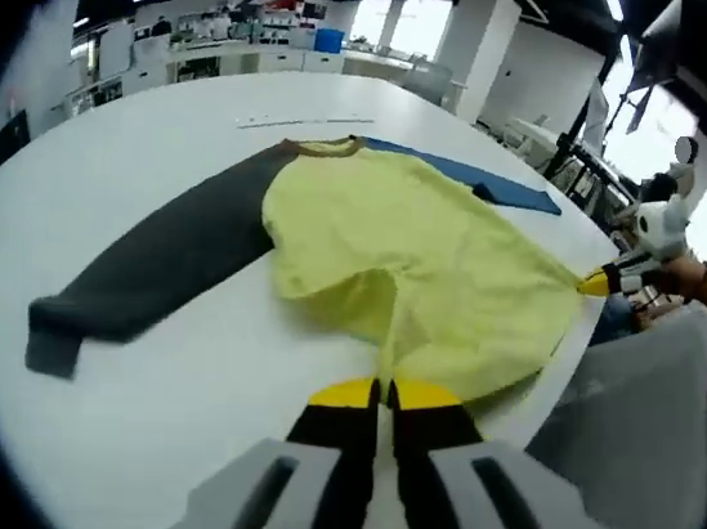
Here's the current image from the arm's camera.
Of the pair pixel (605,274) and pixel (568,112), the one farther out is pixel (568,112).
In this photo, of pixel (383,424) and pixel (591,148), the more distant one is pixel (591,148).
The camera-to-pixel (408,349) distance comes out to 172mm.
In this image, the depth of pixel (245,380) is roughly 158mm.
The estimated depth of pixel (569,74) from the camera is 2546mm.
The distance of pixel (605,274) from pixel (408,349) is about 303mm.
